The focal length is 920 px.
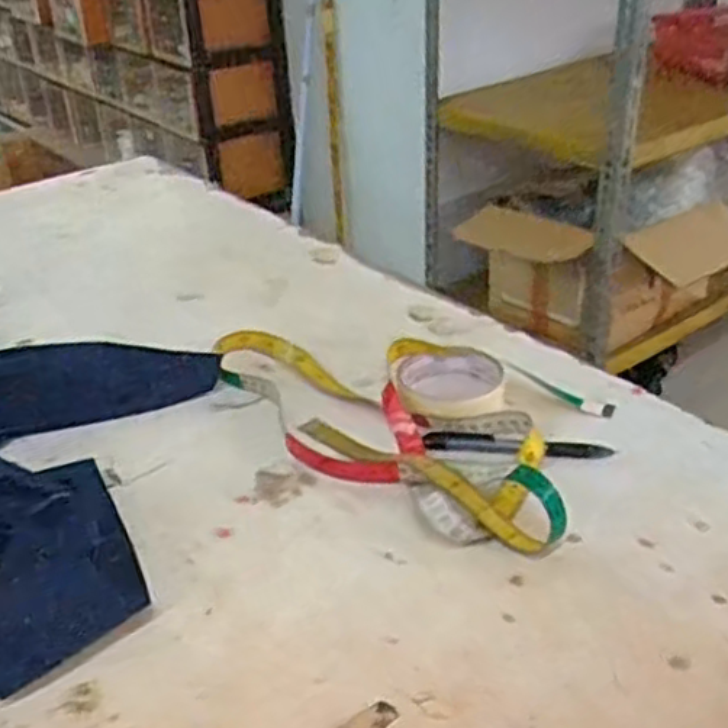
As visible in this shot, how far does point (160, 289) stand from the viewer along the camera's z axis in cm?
88.2

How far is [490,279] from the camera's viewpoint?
195.4 centimetres

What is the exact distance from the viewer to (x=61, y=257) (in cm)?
94.3

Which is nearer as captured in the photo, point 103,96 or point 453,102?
point 453,102

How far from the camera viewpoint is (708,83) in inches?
81.08

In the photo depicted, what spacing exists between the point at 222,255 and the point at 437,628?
53.0cm

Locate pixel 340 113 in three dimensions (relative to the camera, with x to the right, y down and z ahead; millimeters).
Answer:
(-53, -579, 2180)

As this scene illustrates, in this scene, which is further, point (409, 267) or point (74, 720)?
point (409, 267)

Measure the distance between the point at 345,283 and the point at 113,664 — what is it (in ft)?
1.548

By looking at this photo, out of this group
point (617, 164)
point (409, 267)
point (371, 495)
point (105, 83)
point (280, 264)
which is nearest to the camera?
point (371, 495)

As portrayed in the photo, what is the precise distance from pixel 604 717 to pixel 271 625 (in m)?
0.185

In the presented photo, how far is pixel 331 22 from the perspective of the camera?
82.62 inches

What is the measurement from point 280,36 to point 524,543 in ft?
6.394

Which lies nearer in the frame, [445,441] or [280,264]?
[445,441]

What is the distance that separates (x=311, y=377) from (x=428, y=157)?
1325 millimetres

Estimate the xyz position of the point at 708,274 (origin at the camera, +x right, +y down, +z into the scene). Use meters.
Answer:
(0.751, -0.195, 1.970)

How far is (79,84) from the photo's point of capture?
107.51 inches

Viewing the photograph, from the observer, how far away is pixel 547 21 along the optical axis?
179.9cm

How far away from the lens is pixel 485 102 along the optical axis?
1.819 m

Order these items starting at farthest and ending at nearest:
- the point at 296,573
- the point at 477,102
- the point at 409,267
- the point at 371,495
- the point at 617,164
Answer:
the point at 409,267 → the point at 477,102 → the point at 617,164 → the point at 371,495 → the point at 296,573

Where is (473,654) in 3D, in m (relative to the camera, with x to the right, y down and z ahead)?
(0.058, 0.156, 0.481)

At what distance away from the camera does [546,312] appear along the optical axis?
186.6cm

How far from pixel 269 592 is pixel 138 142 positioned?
2.210 m
